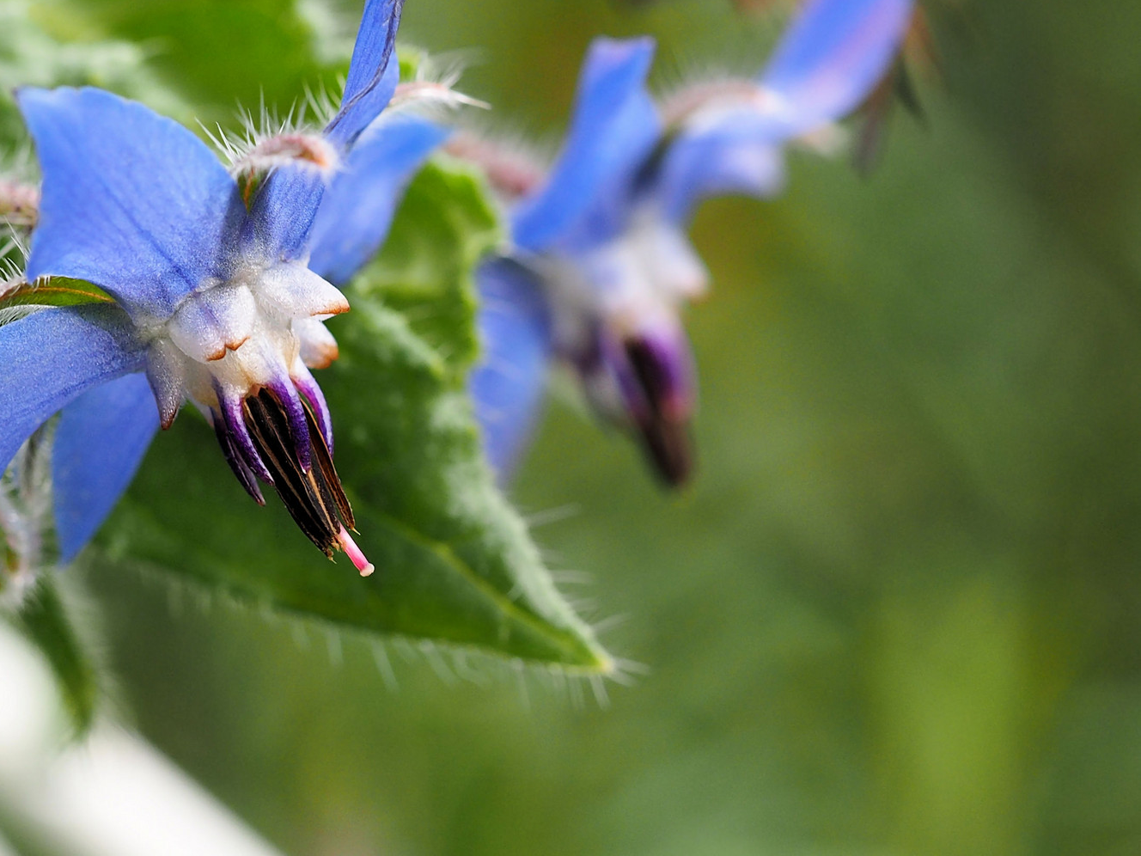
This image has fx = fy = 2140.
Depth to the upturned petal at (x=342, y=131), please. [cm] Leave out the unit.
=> 6.9
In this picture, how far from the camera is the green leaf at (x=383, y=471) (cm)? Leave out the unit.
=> 8.5
